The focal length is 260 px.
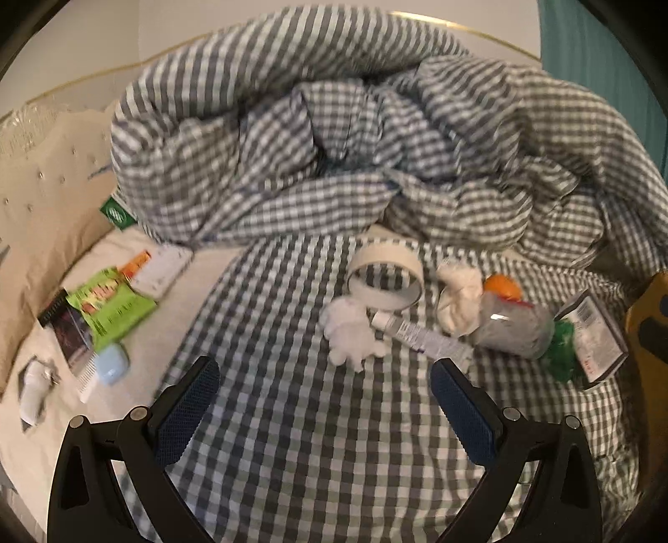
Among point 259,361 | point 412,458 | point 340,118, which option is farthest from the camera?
point 340,118

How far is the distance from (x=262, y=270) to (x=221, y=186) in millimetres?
132

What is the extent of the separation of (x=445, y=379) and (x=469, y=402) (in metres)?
0.02

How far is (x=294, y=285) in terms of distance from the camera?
317 millimetres

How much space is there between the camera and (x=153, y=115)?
196 millimetres

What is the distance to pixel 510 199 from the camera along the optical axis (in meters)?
0.31

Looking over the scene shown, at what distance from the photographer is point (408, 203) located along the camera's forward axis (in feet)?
1.12

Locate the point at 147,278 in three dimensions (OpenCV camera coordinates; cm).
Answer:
(-25.7, -1.1, 31.0)

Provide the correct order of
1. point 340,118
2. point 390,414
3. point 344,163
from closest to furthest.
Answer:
1. point 390,414
2. point 340,118
3. point 344,163

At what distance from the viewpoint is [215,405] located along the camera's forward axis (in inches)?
8.00

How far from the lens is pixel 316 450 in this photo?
0.18 m

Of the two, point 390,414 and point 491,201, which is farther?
point 491,201

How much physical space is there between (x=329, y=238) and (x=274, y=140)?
0.537 ft

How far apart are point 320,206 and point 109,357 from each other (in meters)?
0.34

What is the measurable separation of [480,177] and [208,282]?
1.417 feet

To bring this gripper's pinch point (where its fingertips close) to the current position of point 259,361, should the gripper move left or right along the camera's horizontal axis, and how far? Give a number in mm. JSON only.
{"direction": "left", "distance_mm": 63}

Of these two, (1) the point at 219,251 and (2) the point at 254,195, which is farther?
(1) the point at 219,251

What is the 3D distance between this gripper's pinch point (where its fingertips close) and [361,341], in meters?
0.11

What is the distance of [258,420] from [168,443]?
0.495 feet

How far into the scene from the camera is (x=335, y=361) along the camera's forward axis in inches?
8.99

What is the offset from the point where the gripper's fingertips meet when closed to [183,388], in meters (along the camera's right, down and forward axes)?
(-0.052, 0.003, -0.051)

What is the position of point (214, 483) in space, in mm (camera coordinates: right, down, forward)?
(-90, 161, 151)

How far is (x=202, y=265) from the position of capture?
359mm

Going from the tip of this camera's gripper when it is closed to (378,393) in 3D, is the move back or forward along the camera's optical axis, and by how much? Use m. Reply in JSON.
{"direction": "forward", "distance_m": 0.085}

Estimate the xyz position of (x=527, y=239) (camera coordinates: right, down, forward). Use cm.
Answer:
(35.7, -8.1, 34.5)

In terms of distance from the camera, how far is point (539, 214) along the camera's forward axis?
30.9 centimetres

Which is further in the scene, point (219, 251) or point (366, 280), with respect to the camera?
point (219, 251)
